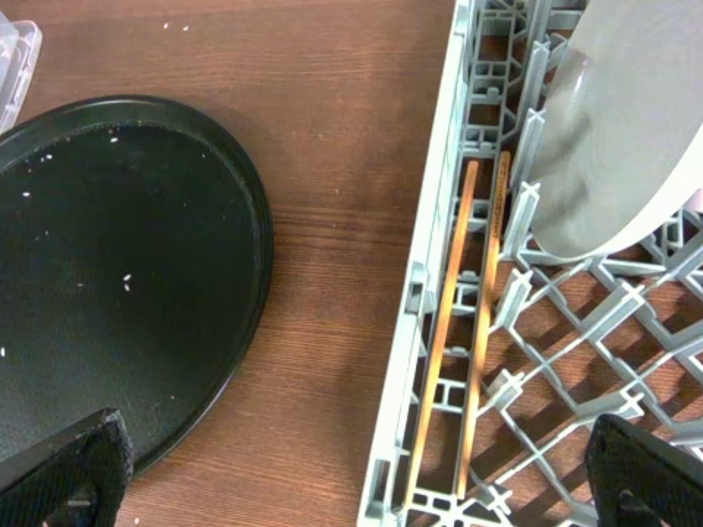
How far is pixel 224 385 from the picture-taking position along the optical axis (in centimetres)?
32.6

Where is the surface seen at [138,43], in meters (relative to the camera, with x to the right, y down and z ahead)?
(-0.234, -0.242, 0.518)

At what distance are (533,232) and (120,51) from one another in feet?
1.55

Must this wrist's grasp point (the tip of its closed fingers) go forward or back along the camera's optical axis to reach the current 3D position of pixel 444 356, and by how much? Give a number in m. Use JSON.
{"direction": "forward", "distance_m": 0.227}

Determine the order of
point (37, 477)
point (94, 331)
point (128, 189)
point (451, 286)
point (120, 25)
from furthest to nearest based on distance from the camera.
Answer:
point (120, 25) → point (128, 189) → point (94, 331) → point (451, 286) → point (37, 477)

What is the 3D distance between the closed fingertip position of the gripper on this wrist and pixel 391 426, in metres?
0.14

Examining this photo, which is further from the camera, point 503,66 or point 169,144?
point 169,144

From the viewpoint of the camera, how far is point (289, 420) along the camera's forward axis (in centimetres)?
33.1

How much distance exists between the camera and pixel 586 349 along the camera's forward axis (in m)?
0.31

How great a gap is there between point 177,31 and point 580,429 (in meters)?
0.53

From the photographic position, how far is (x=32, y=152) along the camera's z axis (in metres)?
0.47

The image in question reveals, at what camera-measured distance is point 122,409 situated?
0.35 metres

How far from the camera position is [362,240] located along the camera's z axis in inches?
14.78

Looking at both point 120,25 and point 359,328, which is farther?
point 120,25

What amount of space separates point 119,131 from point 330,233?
0.25 metres

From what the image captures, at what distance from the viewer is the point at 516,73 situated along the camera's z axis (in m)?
0.40

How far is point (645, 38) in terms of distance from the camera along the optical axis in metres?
0.27

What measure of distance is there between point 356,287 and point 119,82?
0.35 metres

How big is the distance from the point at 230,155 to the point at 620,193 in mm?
306

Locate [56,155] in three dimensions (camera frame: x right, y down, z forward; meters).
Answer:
(-0.288, -0.105, 0.461)

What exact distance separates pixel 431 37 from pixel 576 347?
0.31 metres

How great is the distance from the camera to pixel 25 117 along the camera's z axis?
50.0cm

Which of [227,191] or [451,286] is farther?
[227,191]

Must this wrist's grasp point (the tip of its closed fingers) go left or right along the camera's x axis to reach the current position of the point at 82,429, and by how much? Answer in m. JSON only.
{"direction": "left", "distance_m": 0.046}

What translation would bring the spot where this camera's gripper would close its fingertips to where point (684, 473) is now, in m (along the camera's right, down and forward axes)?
(0.049, -0.004, -0.026)

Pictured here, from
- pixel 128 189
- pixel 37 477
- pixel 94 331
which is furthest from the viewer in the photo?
pixel 128 189

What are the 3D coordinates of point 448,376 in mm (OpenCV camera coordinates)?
(65, 75, 316)
